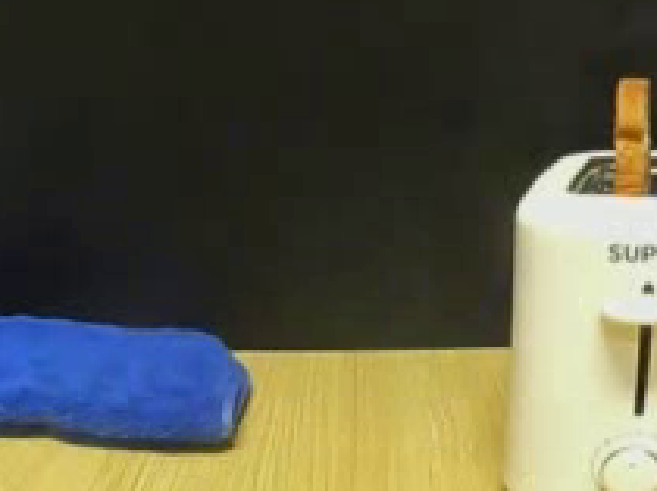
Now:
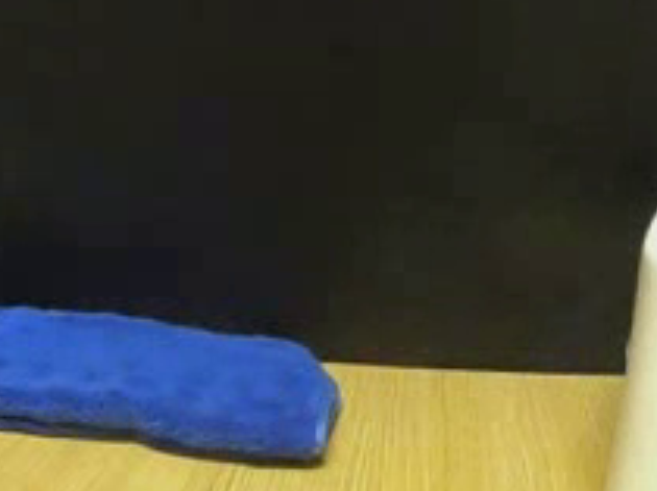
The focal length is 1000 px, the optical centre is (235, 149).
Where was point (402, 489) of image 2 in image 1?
[313, 468]
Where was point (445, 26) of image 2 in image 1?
[322, 13]
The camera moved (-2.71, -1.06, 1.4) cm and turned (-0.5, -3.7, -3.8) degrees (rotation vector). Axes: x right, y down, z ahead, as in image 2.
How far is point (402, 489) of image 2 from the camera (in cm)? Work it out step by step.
Match in image 1: (313, 468)
Lens distortion: too large to triangulate
Estimated depth ≈ 49.2 cm
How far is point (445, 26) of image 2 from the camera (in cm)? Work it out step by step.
Match in image 1: (322, 13)
Lens distortion: too large to triangulate
Estimated depth ≈ 57.9 cm
